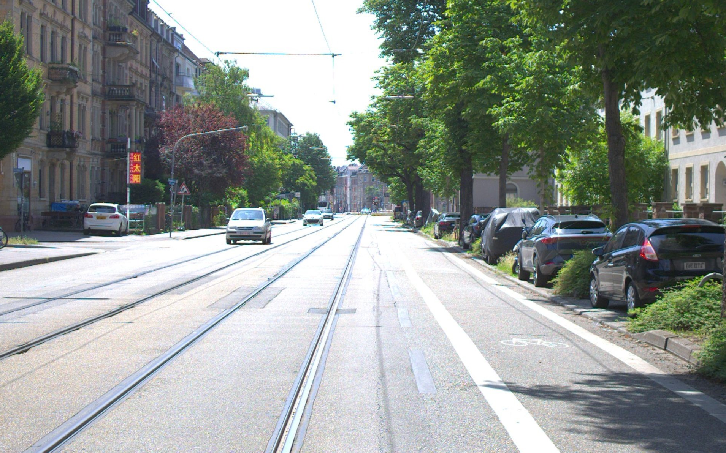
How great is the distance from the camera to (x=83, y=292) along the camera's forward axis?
21.7 metres

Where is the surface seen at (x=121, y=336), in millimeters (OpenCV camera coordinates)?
(-2693, 1224, 14534)

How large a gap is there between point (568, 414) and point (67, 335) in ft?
22.9

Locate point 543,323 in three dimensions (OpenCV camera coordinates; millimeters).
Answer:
(2521, 1346, 18158)

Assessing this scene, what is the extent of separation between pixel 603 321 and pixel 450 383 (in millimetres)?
8647

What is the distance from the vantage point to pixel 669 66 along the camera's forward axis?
21.0 meters

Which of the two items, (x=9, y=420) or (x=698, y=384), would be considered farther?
(x=698, y=384)

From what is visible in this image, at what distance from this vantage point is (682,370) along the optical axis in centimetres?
1310

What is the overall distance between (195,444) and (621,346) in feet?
26.4

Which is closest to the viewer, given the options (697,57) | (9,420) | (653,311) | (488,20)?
(9,420)

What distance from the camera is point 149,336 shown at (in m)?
14.7

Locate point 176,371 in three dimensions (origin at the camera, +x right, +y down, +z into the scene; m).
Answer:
(-1.69, 1.31, 11.76)

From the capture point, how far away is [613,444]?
28.5 ft

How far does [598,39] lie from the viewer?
22.6 m

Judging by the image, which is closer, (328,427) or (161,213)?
(328,427)

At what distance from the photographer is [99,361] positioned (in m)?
12.2

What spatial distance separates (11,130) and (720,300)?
35879 millimetres

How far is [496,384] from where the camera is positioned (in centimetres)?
1130

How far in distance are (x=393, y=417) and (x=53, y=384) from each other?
3062mm

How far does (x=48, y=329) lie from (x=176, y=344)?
7.03 feet

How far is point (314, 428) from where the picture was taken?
8950 mm

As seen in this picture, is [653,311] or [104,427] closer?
[104,427]

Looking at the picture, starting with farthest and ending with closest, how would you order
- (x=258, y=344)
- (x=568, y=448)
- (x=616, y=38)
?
(x=616, y=38), (x=258, y=344), (x=568, y=448)
